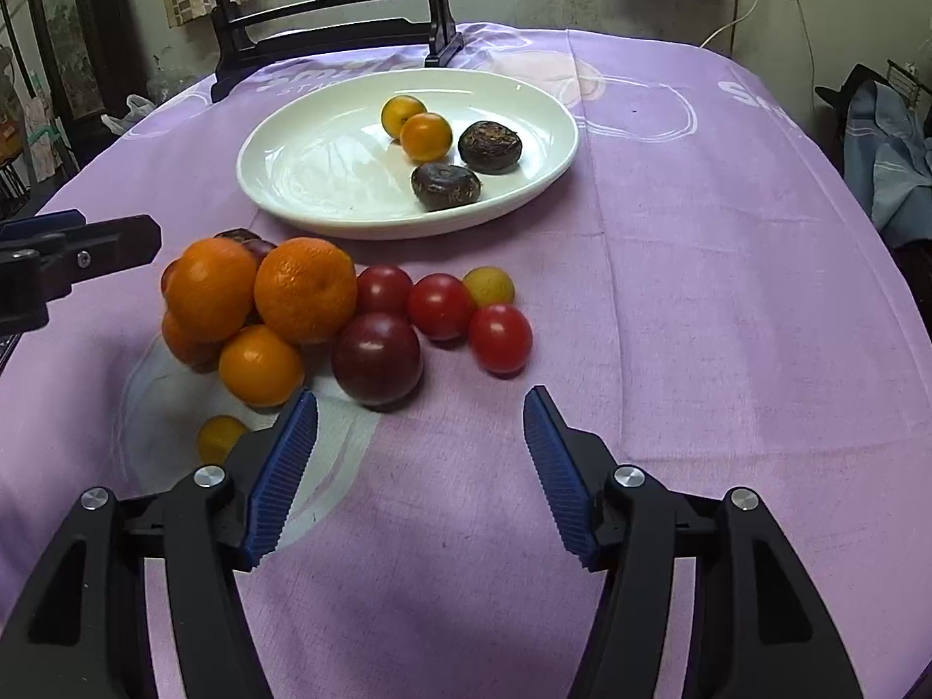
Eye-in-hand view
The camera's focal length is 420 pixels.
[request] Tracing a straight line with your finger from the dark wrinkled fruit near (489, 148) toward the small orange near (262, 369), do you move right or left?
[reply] Left.
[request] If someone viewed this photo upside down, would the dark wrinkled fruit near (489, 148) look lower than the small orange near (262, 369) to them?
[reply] Yes.
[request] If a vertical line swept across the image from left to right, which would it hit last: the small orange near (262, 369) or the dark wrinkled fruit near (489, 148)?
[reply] The dark wrinkled fruit.
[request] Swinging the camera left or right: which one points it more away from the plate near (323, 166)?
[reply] Right.
